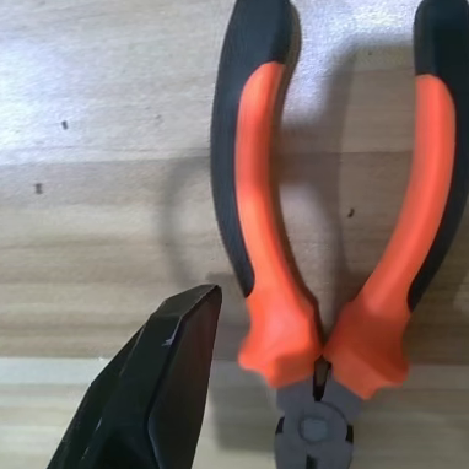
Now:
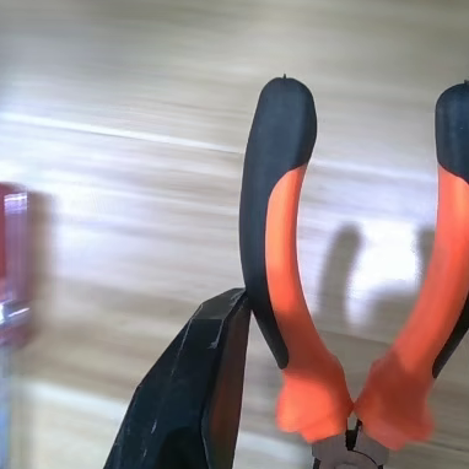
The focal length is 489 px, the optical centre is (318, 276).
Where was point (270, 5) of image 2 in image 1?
out of view
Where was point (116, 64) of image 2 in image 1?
out of view
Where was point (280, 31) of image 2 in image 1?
out of view
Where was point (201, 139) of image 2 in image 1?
out of view
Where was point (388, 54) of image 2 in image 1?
out of view
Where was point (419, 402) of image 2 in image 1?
moved
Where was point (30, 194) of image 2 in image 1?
out of view
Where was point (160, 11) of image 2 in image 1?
out of view
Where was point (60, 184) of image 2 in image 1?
out of view
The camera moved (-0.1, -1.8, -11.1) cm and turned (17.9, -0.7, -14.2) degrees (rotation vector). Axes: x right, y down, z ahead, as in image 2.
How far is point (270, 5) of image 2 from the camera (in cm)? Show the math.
Match in image 1: out of view, so can't triangulate
Depth by eye ≈ 25.4 cm
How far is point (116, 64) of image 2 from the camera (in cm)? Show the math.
Match in image 1: out of view, so can't triangulate
Depth by eye ≈ 26.7 cm
